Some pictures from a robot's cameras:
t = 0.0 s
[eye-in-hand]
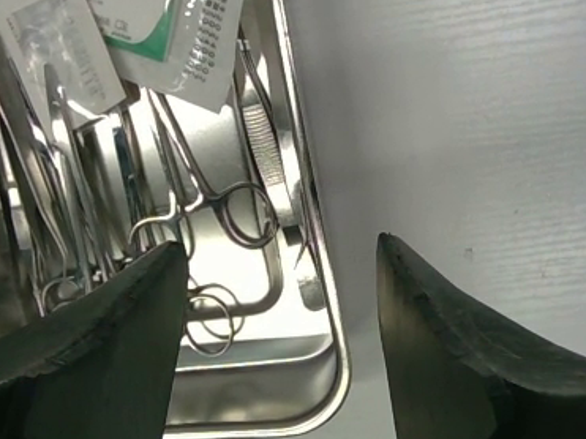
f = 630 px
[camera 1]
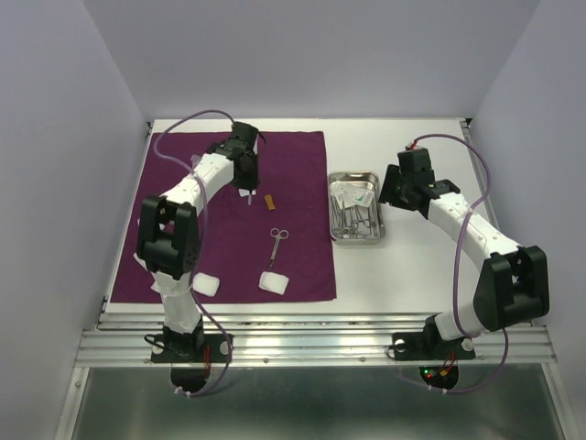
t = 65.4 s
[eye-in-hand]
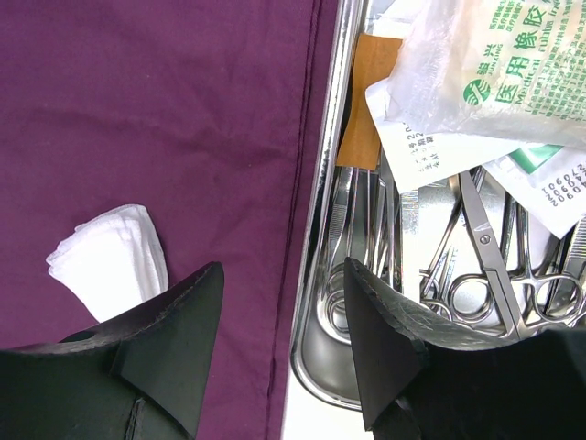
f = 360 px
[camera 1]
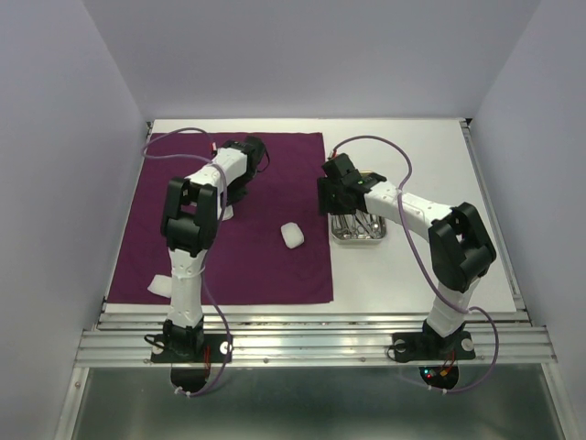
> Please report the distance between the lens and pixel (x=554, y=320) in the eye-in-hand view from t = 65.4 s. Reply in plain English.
Close to 0.20 m.
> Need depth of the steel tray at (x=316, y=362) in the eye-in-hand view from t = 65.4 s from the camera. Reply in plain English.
Roughly 0.20 m from the viewpoint.
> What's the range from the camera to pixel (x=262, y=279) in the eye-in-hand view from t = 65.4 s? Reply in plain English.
That's 0.22 m.
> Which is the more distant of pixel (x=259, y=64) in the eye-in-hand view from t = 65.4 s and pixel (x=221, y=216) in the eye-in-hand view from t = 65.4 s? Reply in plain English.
Pixel (x=221, y=216) in the eye-in-hand view from t = 65.4 s sits farther back.
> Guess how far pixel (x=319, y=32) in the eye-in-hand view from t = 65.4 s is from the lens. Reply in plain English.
0.18 m from the camera.
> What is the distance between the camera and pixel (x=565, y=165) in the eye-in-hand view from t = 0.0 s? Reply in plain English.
0.24 m, roughly.
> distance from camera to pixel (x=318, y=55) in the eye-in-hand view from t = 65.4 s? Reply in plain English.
0.18 m from the camera.
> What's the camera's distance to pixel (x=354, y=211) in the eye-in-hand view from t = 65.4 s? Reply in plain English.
Roughly 0.20 m.
